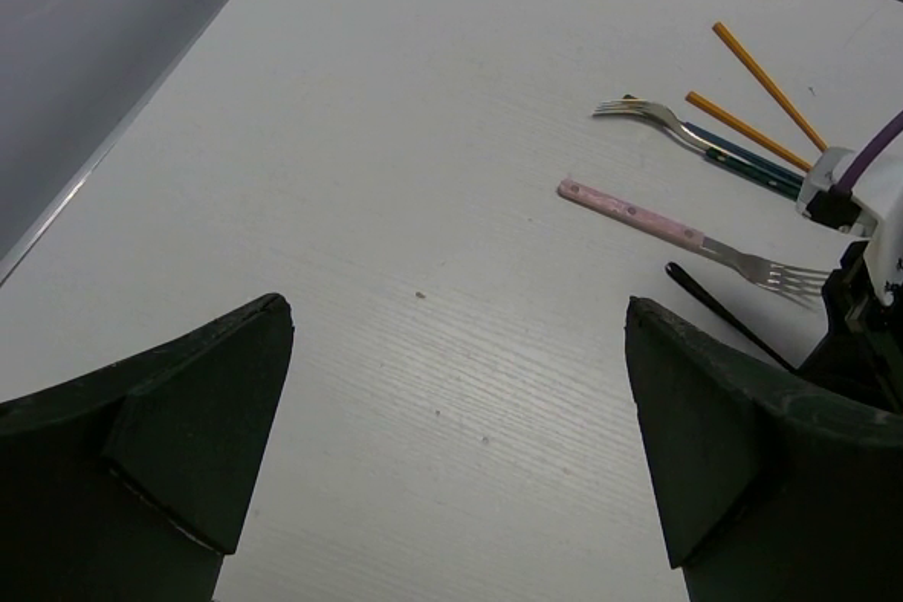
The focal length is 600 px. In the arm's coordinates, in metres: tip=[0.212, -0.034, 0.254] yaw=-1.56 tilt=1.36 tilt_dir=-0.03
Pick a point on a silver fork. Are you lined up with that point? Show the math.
Silver fork: pixel (796, 281)
Where the gripper would land if lowered vertically: (407, 450)
Error right in the image ~ 0.287 m
Error up in the image ~ 0.128 m
Image right, in the arm's axes = (cos(yaw), sin(yaw)) = (cos(-1.56), sin(-1.56)) = (0.011, -1.000)
Image up, in the arm's axes = (-sin(yaw), cos(yaw)) = (1.000, 0.011)
Move = error right * image right + error up * image up = 0.287 * (0.011, -1.000) + 0.128 * (1.000, 0.011) = (0.131, -0.286) m
Target = tip + move = (0.212, -0.034) + (0.131, -0.286) = (0.343, -0.320) m
Distance to move = sqrt(0.131**2 + (-0.286)**2) = 0.315 m
Lined up (within 0.02 m)? 0.315 >= 0.02, so no
